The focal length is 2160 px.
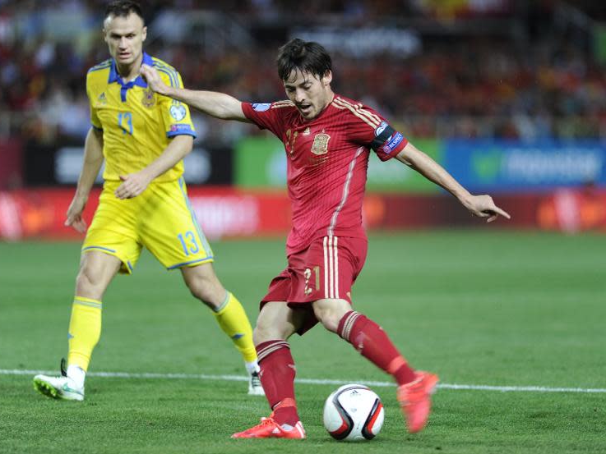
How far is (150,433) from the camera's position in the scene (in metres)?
10.9

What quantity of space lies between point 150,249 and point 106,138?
0.78 meters

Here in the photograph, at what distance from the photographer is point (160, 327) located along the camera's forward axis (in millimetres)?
20751

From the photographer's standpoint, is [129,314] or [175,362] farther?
[129,314]

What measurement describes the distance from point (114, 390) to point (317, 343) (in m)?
5.20

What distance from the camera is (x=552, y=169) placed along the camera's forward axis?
2051 inches

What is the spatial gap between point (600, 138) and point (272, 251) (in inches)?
623

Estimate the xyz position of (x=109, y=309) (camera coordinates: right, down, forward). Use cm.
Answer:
(-209, 90, 2341)

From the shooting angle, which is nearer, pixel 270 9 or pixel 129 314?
pixel 129 314

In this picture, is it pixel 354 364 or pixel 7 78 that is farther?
pixel 7 78

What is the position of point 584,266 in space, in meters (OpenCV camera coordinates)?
(4.44, 0.62, 34.15)

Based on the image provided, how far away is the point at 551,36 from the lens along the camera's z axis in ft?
222

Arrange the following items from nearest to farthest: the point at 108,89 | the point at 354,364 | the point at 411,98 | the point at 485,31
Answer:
the point at 108,89 < the point at 354,364 < the point at 411,98 < the point at 485,31

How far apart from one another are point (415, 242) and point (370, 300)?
1940 centimetres

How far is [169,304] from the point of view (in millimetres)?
24813

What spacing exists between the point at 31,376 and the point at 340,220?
449 centimetres

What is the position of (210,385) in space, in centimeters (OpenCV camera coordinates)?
(-61, 105, 1432)

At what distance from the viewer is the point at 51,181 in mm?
43909

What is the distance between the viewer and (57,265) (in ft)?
111

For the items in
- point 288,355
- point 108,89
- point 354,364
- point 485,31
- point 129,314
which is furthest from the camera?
point 485,31

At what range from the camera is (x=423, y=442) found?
10.5 metres

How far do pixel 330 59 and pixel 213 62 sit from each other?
4376 cm

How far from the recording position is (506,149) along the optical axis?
52.0 m
